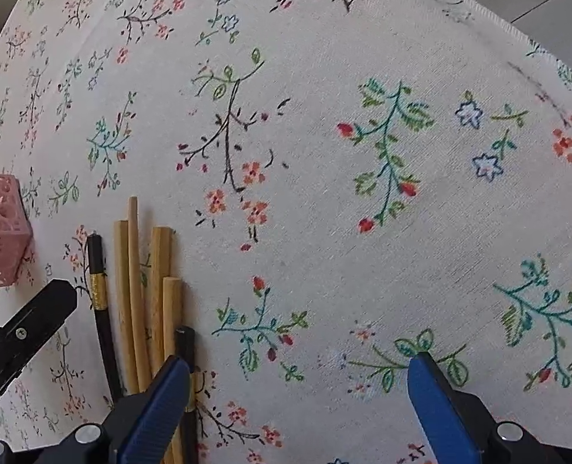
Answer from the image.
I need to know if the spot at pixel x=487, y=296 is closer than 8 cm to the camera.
No.
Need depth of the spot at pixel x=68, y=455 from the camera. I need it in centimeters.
6
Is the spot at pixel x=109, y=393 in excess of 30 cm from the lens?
No.
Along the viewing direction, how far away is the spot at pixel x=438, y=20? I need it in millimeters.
108
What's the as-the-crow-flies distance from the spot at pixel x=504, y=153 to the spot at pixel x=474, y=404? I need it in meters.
0.08
